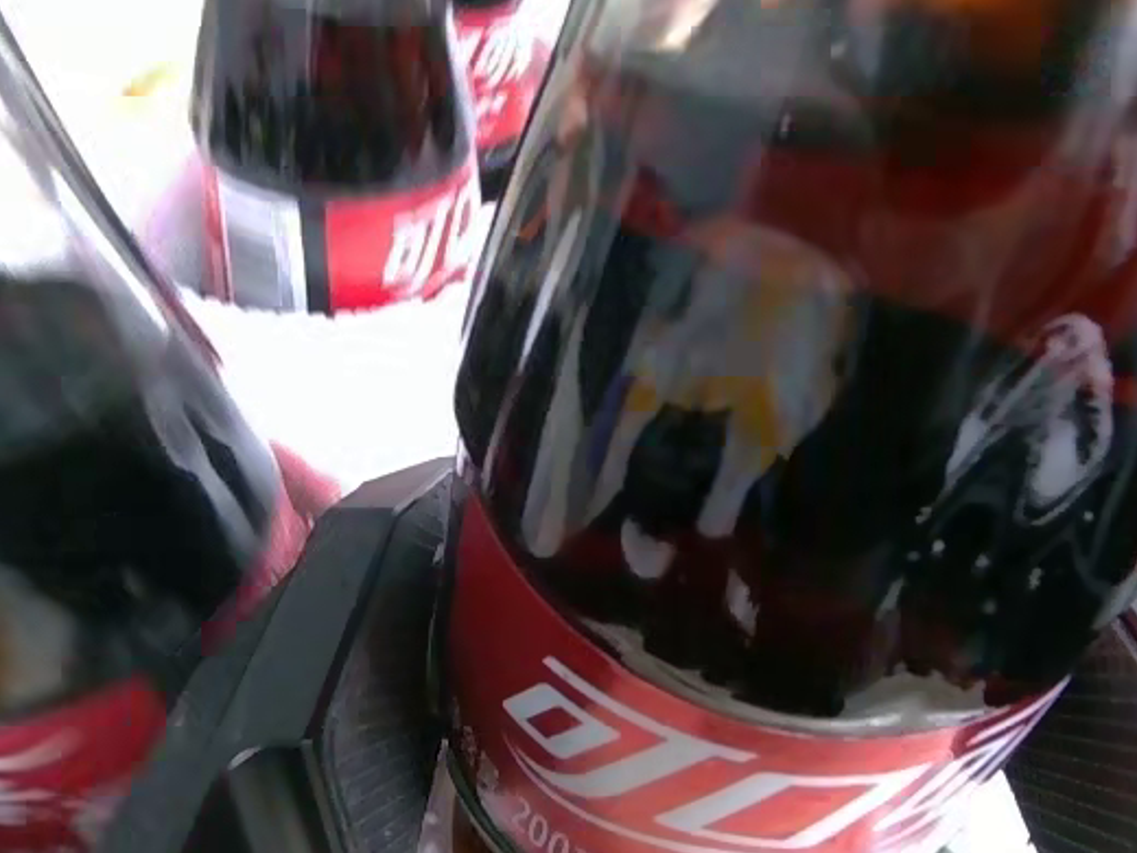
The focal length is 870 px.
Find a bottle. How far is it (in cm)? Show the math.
Pixel: (331, 106)
Opposite edges: (194, 111), (461, 82)
Span in the image = √((461 − 194)² + (111 − 82)²) = 269 px
Physical span ≈ 4.5 cm
Distance = focal length × physical span ÷ span in the image = 870 × 4.5 ÷ 269 = 14.6 cm
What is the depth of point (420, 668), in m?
0.08
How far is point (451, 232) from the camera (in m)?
0.16
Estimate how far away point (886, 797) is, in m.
0.06
